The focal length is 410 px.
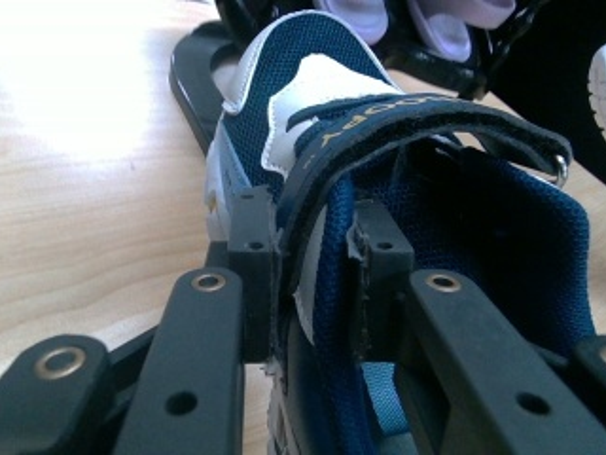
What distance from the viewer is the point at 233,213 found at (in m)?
0.100

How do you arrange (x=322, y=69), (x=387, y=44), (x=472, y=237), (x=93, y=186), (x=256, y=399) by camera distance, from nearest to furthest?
(x=472, y=237) < (x=322, y=69) < (x=256, y=399) < (x=93, y=186) < (x=387, y=44)

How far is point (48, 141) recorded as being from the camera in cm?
27.1

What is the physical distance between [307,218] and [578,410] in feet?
0.191

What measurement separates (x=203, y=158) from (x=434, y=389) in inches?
11.00

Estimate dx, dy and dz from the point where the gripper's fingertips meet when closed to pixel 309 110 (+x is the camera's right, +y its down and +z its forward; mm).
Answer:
(4, -32, 23)

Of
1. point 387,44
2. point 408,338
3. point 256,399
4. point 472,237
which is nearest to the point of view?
point 408,338

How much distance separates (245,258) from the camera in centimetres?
8.3

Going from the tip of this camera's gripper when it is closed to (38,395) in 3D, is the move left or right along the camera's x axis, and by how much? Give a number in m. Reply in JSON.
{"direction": "left", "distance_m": 0.032}

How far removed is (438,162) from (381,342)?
0.068 metres

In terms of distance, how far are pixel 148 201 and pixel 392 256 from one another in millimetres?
225

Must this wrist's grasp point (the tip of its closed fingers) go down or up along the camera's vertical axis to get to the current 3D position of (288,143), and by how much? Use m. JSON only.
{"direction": "up", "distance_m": 0.021}

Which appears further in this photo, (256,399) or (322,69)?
(256,399)

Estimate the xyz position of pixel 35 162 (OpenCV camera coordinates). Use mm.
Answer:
(-174, -43, 255)

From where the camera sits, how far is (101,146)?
0.940 feet

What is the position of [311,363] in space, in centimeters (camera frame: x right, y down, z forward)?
(0.2, 3.0, 9.0)

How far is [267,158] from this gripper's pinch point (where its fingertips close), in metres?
0.032

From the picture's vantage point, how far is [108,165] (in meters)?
0.278

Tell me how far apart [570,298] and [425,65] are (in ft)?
0.901

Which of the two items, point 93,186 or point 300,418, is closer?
point 300,418

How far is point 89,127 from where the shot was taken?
294 mm

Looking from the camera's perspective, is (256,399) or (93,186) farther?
(93,186)

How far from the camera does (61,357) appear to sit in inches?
2.30

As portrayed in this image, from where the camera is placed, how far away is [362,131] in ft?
0.308

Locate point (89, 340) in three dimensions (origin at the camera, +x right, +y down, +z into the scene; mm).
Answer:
(-33, 18, 62)

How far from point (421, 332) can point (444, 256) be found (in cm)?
6.8

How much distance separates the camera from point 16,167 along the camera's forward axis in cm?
24.6
